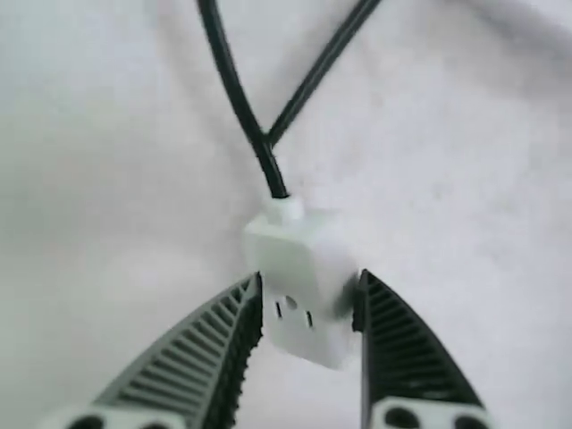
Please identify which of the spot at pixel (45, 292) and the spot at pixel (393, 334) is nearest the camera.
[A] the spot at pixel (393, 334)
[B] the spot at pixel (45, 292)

A

